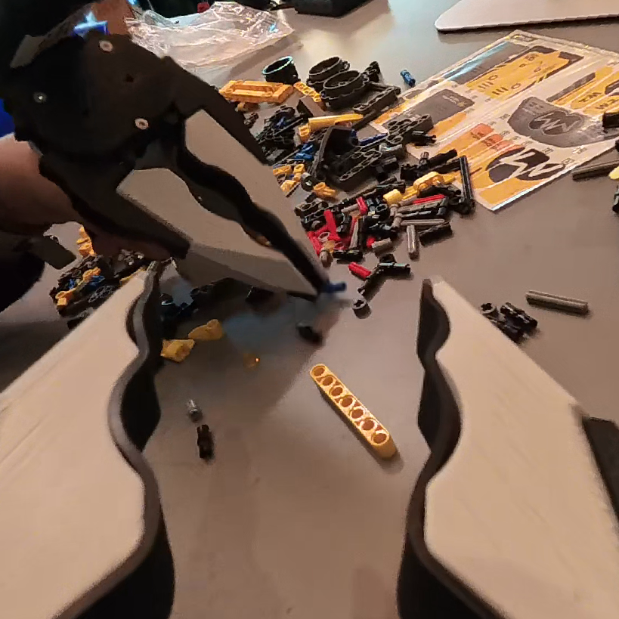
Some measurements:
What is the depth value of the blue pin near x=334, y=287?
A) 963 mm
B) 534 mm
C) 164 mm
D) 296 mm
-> D)
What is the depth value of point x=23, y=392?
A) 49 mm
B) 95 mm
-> B)
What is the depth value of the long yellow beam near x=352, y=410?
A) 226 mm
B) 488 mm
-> A)
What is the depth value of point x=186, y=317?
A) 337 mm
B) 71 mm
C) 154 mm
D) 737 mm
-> A)
